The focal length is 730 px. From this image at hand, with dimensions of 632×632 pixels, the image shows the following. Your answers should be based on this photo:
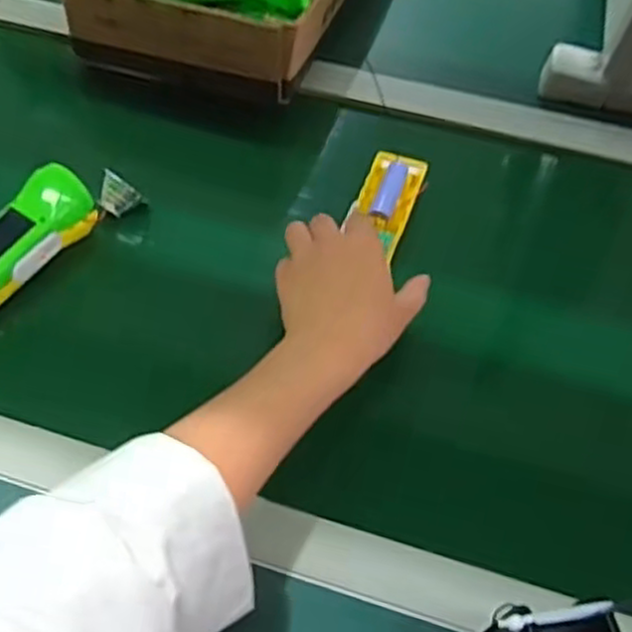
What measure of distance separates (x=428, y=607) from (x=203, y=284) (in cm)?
54.6

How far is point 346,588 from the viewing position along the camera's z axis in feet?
1.388

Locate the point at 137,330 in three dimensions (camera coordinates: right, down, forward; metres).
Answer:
(-0.225, 0.020, 0.903)

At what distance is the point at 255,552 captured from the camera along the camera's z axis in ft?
1.414

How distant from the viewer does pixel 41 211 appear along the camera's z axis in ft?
1.768

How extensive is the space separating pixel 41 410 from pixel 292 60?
1.727ft

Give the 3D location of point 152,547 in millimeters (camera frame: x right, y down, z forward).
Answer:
(-70, 99, 296)

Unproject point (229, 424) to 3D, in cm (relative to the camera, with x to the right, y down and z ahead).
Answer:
(-4.7, 5.9, 38.5)

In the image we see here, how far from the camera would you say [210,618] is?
0.326 metres

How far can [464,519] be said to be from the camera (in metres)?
0.985

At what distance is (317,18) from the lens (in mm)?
669

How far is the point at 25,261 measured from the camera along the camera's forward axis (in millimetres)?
531

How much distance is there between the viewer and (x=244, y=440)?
383 millimetres

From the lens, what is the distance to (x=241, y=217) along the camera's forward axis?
850 mm

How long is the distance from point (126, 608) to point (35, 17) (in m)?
0.717
